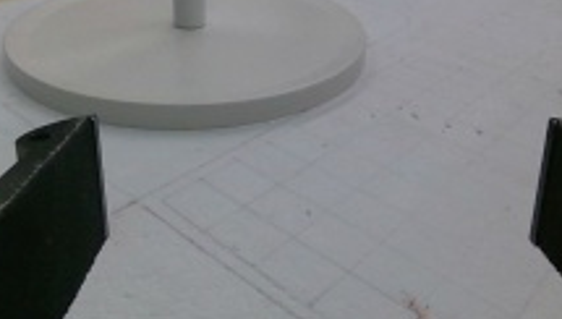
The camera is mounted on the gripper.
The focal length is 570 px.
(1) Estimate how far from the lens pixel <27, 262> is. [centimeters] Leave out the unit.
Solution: 8
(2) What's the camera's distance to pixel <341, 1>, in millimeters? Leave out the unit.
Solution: 454
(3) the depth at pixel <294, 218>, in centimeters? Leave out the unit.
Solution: 20
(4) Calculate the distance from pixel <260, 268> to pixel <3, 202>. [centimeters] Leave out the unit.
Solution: 11
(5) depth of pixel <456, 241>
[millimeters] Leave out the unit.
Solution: 198
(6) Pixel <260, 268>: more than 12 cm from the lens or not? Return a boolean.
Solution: true
